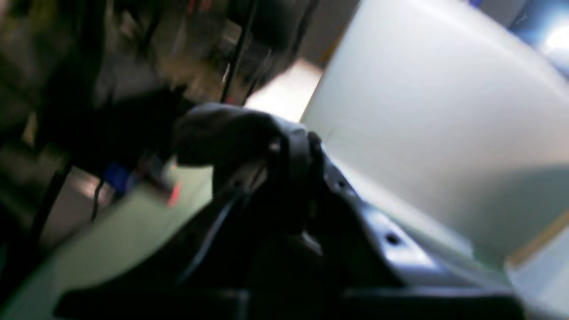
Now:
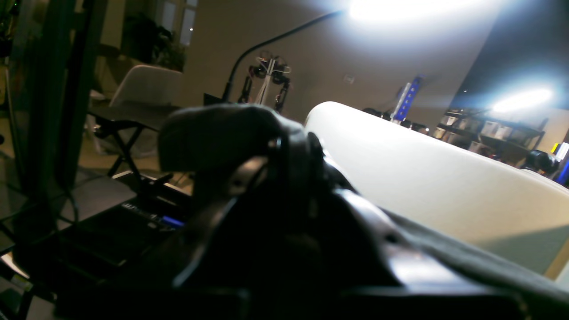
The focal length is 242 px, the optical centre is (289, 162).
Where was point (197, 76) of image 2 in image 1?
out of view
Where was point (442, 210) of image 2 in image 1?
[486, 132]
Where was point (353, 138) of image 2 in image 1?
[409, 37]
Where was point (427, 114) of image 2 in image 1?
hidden
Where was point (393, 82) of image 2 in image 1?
out of view
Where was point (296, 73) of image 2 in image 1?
out of view
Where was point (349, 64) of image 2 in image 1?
out of view
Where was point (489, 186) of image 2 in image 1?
[548, 111]
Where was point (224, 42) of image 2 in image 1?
out of view
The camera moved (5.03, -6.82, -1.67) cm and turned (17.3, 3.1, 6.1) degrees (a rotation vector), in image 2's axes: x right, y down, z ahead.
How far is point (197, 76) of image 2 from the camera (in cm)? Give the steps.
Match in image 1: out of view, so can't triangulate
Estimated depth ≈ 312.2 cm
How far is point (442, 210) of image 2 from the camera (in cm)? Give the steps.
Match in image 1: (486, 132)
Lens distortion: small
Without the rotation = (486, 132) rotated by (-17.3, -3.1, -6.1) degrees = (464, 186)
Disparity in y = 186 - 210 = -24 px
Pixels from centre = 186 - 162 = 24 px
Depth = (focal length * move down - pixels from centre * move ahead) / disparity = (242 * (-6.82) - 24 * (-1.67)) / (-24) = (-1650.44 - (-40.08)) / (-24) = -1610.36 / (-24) = 67.1 cm
